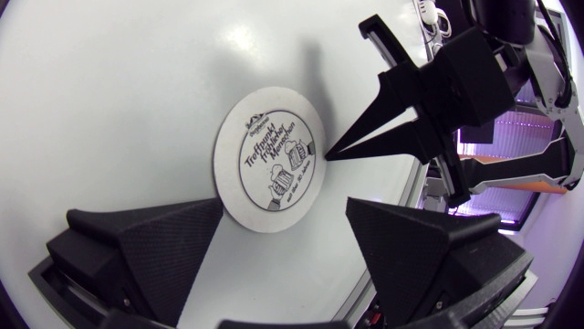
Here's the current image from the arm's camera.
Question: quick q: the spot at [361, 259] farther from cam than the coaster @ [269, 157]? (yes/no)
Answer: Yes.

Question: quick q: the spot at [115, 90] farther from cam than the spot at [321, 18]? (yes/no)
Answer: No.

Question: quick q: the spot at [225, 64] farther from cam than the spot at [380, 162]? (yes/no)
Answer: No.

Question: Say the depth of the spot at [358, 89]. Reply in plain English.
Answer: Its depth is about 21 cm.

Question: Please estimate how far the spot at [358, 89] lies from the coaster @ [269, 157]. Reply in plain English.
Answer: 14 cm

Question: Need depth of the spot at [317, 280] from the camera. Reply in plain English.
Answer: Looks like 19 cm.

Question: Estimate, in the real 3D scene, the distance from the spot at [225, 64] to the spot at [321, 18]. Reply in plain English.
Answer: Around 12 cm, point to point.

